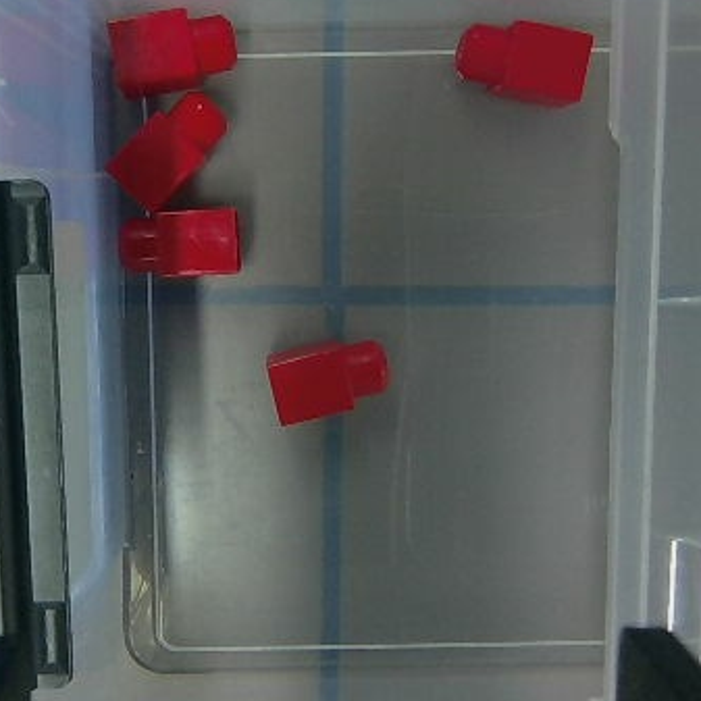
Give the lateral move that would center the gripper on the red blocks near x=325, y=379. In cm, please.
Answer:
right by 2.4
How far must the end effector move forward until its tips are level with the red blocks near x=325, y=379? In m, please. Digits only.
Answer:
0.294
